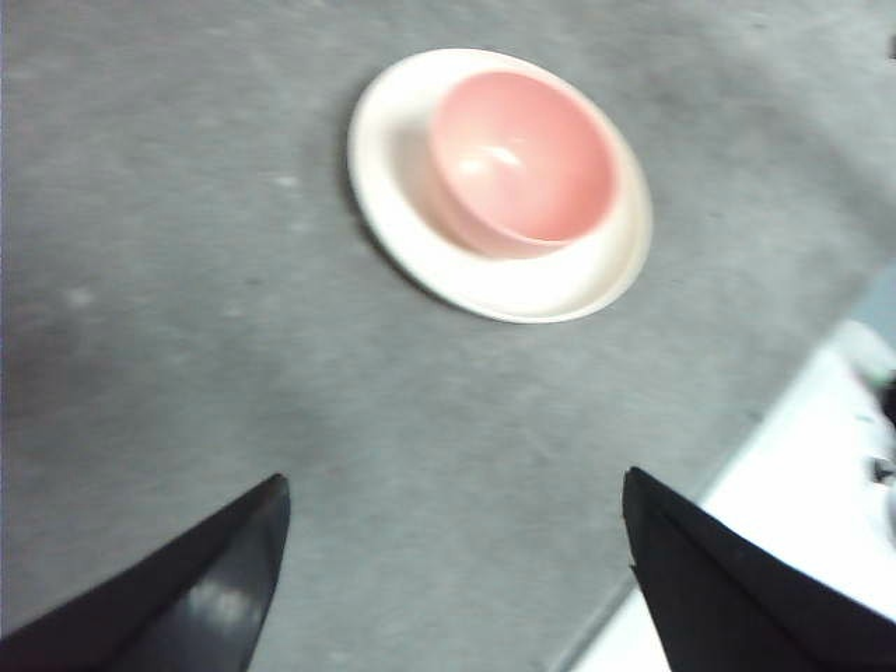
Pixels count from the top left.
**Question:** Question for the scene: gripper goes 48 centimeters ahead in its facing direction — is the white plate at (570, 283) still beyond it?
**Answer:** No.

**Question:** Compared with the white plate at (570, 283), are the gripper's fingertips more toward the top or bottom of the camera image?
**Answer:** Bottom.

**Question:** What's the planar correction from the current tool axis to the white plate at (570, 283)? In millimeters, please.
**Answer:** Right: 73 millimeters / down: 43 millimeters.

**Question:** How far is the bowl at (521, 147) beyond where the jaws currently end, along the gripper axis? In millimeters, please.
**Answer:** 337 millimeters.

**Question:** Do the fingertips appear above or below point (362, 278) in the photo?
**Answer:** Below.

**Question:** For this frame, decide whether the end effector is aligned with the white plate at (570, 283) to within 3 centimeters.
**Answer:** No.

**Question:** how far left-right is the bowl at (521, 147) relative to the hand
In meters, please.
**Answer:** Right: 0.041 meters.

